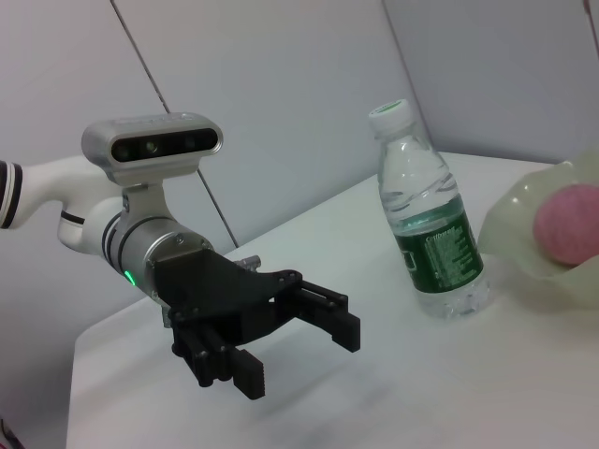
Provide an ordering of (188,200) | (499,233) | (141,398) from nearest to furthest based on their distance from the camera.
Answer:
1. (499,233)
2. (141,398)
3. (188,200)

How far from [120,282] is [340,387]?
18.69 inches

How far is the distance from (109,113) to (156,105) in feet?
0.205

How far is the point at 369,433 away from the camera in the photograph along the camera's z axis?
0.386m

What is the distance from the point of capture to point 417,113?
918mm

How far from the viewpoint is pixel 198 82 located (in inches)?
31.37

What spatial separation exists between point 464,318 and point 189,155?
0.254 metres

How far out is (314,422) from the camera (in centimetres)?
41.9

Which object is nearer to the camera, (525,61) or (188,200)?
(525,61)

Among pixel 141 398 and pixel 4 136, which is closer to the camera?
pixel 141 398

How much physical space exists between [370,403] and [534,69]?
0.416m

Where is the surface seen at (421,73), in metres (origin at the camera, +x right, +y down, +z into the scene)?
(0.174, -0.230, 0.857)

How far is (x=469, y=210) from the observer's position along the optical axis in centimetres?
64.6

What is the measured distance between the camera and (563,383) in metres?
0.357

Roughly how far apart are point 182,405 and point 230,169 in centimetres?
40.9

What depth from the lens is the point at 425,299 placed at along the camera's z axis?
0.470 metres

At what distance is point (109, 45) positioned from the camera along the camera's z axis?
750mm

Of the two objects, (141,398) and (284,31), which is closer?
(141,398)

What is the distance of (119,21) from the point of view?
74.7 centimetres

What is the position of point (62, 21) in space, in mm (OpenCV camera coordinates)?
(-308, -260, 725)

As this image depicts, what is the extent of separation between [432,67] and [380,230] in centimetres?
28.0

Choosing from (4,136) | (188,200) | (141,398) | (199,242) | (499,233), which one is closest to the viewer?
(199,242)

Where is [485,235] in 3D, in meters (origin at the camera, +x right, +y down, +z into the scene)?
(0.145, 0.008, 0.462)
